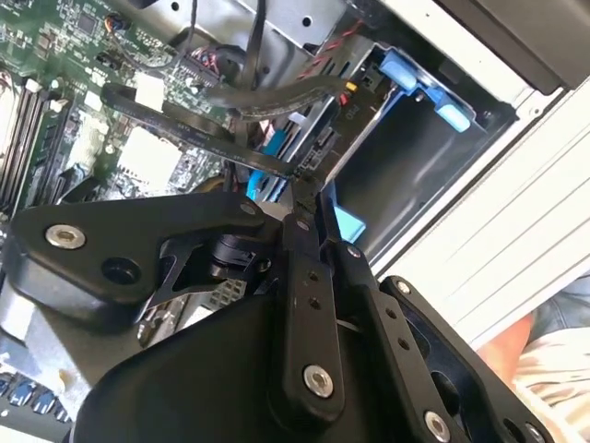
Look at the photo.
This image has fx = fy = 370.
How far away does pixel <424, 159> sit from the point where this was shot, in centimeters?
It's roughly 21cm from the lens.

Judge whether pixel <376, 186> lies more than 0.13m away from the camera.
Yes

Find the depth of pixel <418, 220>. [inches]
I'd say 7in.

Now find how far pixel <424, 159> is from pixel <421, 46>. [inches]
It's about 3in.

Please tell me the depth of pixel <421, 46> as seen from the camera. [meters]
It's 0.16m away.

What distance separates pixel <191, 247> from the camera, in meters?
Its depth is about 0.09m.

